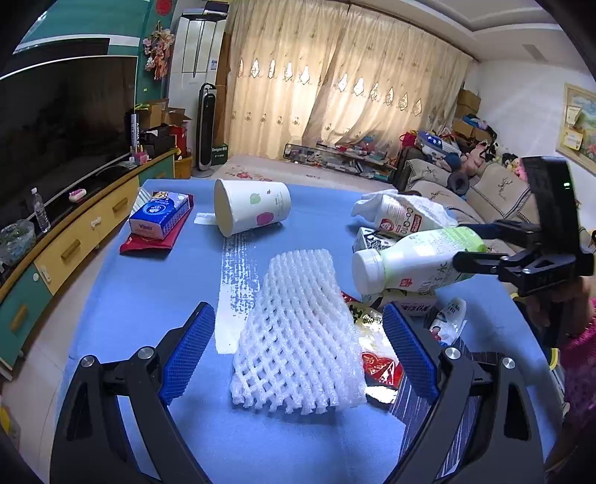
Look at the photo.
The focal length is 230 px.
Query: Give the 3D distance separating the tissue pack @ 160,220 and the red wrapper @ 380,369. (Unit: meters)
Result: 0.263 meters
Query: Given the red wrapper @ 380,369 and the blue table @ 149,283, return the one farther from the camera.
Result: The blue table
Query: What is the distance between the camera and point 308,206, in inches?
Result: 14.0 inches
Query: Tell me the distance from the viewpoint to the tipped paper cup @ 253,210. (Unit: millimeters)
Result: 252 millimeters
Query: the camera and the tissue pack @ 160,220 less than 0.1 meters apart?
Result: No
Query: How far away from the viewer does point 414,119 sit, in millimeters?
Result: 2220 millimeters
